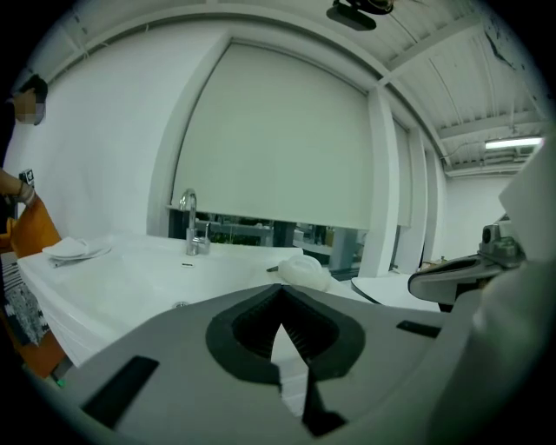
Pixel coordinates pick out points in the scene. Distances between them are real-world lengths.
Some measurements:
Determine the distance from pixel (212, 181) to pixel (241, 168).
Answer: 7.3 inches
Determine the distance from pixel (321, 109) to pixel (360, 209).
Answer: 36.0 inches
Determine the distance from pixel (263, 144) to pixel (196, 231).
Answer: 25.3 inches
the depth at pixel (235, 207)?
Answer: 29.3 inches
